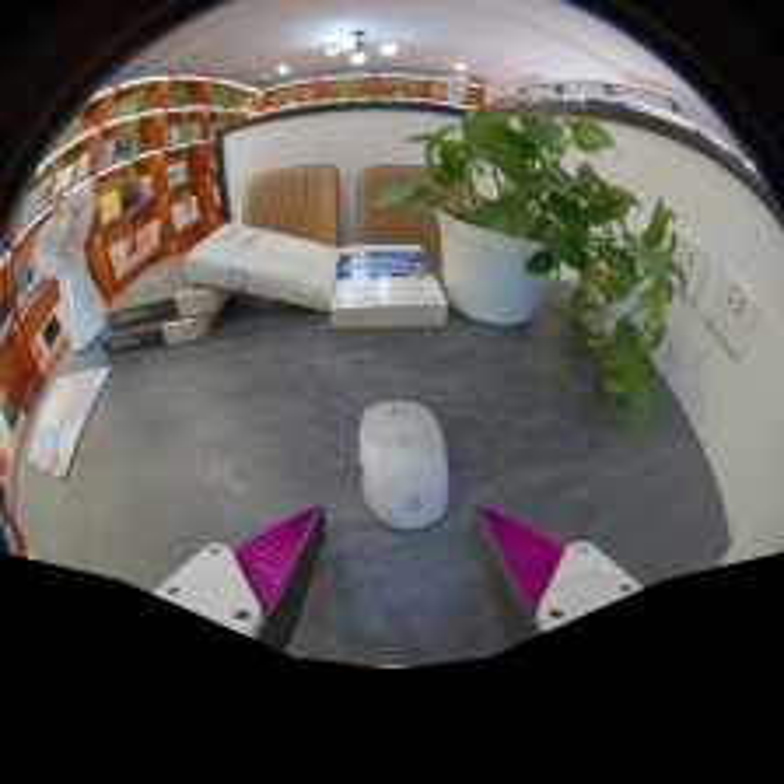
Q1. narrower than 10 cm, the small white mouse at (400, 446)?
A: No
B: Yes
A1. B: Yes

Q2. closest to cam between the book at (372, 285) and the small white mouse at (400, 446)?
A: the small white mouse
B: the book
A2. A: the small white mouse

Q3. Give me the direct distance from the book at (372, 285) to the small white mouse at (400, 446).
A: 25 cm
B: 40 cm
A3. A: 25 cm

